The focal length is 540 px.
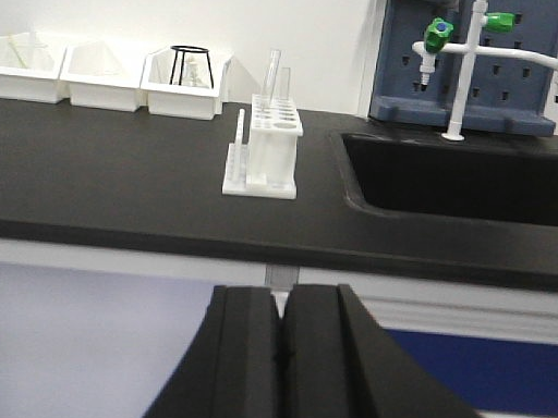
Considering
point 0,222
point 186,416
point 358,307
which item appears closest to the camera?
point 186,416

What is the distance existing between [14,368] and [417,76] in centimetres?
105.3

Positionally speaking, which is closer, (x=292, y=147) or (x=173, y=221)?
(x=173, y=221)

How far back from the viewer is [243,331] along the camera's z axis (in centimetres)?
10.1

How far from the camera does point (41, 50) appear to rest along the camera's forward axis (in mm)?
1229

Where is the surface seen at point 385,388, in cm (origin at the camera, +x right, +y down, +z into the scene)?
(1.6, 2.7, 8.4)

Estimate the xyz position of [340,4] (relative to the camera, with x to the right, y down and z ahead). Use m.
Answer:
(0.139, -0.464, 1.209)

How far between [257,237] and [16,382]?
0.775 m

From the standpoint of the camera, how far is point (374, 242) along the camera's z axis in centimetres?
62.7

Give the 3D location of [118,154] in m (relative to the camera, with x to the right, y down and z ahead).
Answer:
(-0.245, -0.084, 0.824)

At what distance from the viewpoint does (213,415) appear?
80 millimetres

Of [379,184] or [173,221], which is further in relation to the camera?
[379,184]

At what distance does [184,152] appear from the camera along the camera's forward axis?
865 mm

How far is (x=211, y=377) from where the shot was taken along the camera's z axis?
0.089 metres

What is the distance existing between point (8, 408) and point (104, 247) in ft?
2.440

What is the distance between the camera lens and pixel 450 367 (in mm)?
669

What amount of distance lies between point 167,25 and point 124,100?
261mm

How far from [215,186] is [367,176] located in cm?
47.2

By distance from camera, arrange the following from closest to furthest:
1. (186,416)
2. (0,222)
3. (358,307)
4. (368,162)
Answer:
1. (186,416)
2. (358,307)
3. (0,222)
4. (368,162)

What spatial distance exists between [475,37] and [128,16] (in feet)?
2.494

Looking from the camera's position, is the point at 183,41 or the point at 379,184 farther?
the point at 183,41

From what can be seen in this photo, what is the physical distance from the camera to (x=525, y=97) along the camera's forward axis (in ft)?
4.096

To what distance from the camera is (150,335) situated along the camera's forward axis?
106.4 cm
